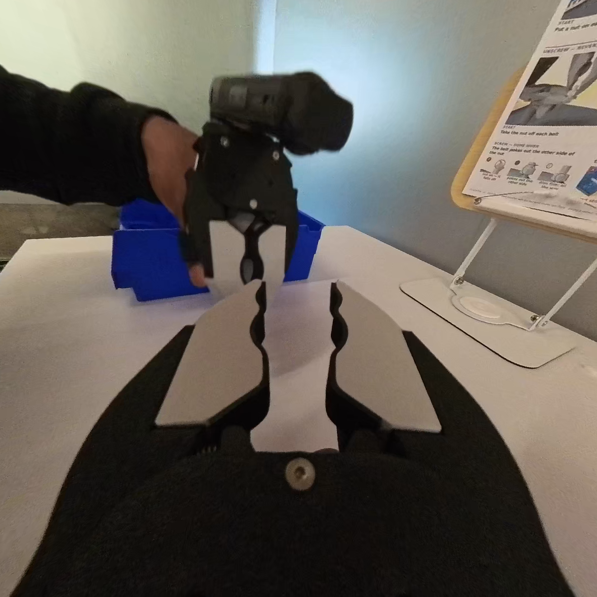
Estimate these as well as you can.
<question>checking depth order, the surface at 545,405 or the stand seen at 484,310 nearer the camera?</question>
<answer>The surface at 545,405.</answer>
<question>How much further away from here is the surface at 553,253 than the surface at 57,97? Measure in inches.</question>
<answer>8.4 inches.</answer>
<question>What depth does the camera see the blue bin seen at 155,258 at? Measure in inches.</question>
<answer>12.0 inches.</answer>
